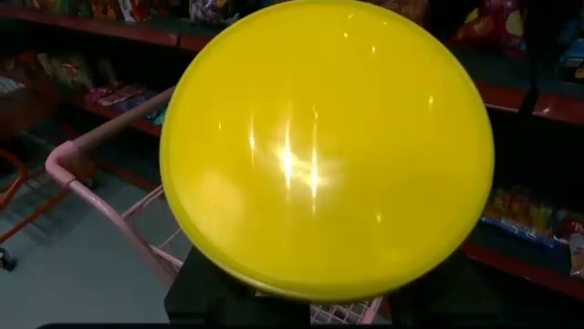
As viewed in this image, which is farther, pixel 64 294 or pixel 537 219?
pixel 64 294

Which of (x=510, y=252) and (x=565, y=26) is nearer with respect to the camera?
(x=565, y=26)

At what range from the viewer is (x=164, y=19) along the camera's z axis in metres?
0.993

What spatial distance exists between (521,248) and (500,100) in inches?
16.69

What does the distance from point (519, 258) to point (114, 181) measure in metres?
1.925

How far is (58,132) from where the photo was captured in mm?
2138

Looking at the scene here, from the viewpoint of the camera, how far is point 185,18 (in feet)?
3.237

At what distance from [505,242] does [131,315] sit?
1.351 meters

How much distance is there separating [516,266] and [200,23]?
1092mm

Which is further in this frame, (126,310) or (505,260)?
(126,310)

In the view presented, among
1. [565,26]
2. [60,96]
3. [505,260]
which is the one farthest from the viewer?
[60,96]

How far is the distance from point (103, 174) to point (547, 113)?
81.15 inches

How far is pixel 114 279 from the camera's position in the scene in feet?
4.377

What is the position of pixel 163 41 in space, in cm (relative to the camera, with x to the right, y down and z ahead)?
(-40.5, -40.7, 92.5)

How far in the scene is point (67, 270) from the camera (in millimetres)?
1387

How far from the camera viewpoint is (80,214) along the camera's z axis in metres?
1.606

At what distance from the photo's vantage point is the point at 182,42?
2.938ft

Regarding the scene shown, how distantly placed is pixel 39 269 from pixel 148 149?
0.779 metres

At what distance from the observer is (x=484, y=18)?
0.638 metres

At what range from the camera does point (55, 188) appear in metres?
1.746

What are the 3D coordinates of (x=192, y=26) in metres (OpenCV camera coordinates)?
(-0.315, -0.458, 0.931)

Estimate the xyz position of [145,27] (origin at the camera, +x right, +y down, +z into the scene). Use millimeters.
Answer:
(-481, -468, 961)

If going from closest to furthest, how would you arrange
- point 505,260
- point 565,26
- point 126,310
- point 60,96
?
1. point 565,26
2. point 505,260
3. point 126,310
4. point 60,96
